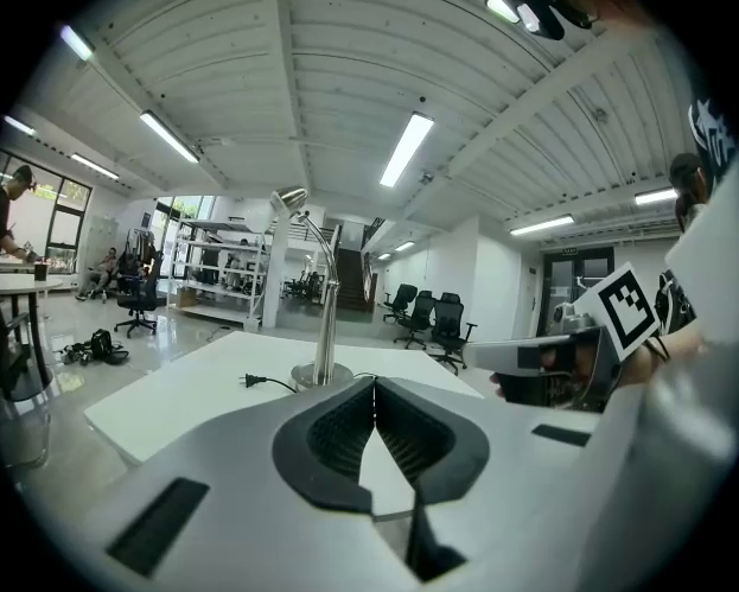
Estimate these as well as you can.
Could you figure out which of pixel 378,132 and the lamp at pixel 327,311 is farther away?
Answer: Pixel 378,132 is further away.
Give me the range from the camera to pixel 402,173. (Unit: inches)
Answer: Close to 72.5 inches.
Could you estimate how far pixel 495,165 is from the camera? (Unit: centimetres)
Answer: Looks like 170.0 centimetres.
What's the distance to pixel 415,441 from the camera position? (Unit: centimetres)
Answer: Maybe 7.2 centimetres.
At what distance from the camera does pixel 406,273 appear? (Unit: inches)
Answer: That's 195.4 inches.
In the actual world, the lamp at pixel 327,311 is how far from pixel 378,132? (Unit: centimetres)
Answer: Estimated: 227.5 centimetres.
